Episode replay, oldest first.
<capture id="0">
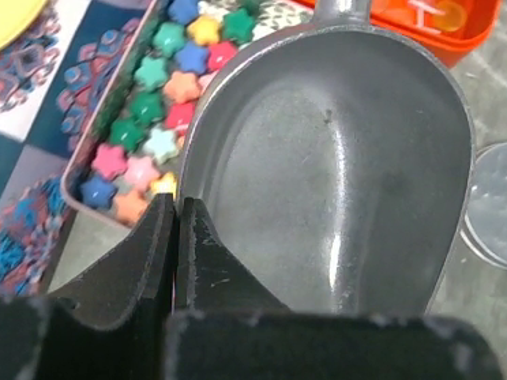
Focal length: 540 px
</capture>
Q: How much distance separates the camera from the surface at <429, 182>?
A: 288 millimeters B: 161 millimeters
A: B
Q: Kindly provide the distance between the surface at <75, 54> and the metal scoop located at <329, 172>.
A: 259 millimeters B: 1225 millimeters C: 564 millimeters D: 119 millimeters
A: A
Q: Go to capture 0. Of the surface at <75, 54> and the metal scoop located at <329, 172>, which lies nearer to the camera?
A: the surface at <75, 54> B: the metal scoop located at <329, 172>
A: B
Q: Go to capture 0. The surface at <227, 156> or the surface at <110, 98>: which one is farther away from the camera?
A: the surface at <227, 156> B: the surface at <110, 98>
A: B
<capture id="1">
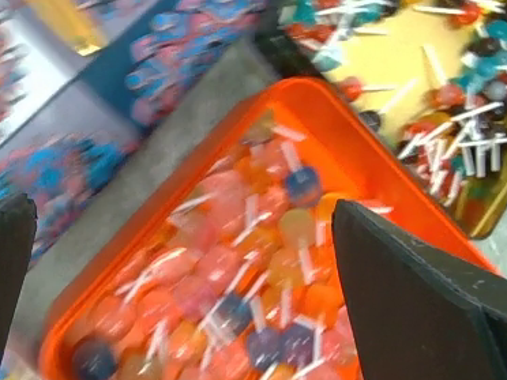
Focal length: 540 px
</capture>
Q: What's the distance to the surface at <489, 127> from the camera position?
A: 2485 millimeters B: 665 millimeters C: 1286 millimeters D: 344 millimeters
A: D
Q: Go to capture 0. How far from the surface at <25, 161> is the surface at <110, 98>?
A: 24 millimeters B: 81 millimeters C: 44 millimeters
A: B
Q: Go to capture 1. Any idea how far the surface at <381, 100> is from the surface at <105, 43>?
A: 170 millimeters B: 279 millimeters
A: A
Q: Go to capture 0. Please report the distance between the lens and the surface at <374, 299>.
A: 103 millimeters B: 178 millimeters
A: B
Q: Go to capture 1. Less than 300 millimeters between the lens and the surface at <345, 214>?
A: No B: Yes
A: B
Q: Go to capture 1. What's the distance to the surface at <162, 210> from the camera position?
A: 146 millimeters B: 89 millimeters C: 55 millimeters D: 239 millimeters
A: D
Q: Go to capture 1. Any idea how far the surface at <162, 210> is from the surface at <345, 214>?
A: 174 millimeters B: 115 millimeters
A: B
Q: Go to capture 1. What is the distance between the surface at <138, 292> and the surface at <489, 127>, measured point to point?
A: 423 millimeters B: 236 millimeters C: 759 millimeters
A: B
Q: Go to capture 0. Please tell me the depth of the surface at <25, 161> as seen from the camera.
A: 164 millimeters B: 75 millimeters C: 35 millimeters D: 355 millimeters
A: D
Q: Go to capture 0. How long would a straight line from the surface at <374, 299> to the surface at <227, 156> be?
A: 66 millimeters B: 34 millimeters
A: A
